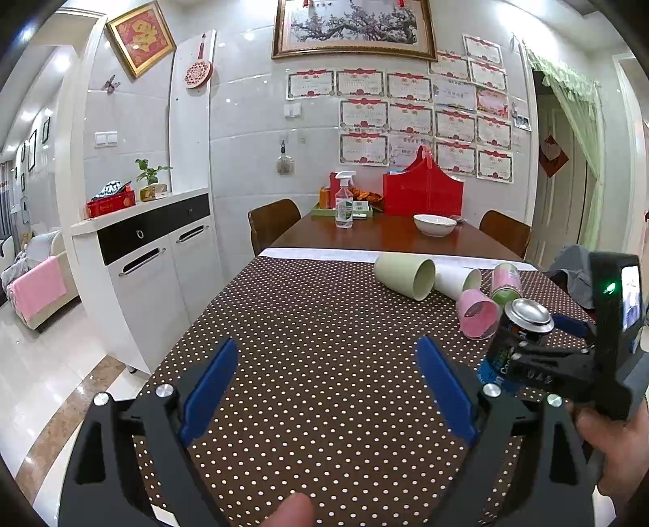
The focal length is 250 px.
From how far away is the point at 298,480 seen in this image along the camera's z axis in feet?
0.525

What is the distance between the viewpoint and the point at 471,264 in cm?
60.3

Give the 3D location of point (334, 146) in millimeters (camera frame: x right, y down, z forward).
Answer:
(48, -710, 1299)

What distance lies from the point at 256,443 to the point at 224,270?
65.88 inches

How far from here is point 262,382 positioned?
0.274 meters

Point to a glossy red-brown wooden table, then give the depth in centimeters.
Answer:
[385,237], 83.1 centimeters

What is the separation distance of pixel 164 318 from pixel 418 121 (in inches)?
69.75

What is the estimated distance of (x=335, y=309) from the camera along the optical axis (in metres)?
0.427

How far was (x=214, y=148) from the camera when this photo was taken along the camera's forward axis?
1375 millimetres

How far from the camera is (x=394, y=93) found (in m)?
1.118

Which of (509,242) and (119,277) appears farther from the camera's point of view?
(509,242)

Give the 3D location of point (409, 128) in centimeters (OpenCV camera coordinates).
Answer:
(46.8, -80.9, 119.3)

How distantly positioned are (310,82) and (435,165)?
2.818 feet

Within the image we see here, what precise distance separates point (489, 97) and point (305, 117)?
45.59 inches

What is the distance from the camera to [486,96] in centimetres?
100.3

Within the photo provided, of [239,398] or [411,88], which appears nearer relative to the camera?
[239,398]

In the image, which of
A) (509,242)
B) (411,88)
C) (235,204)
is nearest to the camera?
(509,242)

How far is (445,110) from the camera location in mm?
1107
